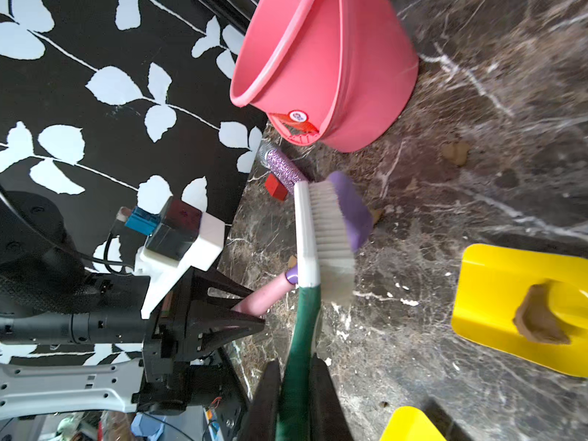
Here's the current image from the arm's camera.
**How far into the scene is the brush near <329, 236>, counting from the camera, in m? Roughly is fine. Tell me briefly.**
Looking through the camera, the brush near <329, 236> is about 0.13 meters away.

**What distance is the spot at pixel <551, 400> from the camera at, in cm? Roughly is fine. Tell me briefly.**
The camera is separated from the spot at pixel <551, 400> by 16 centimeters.

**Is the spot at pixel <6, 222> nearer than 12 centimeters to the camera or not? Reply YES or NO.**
NO.

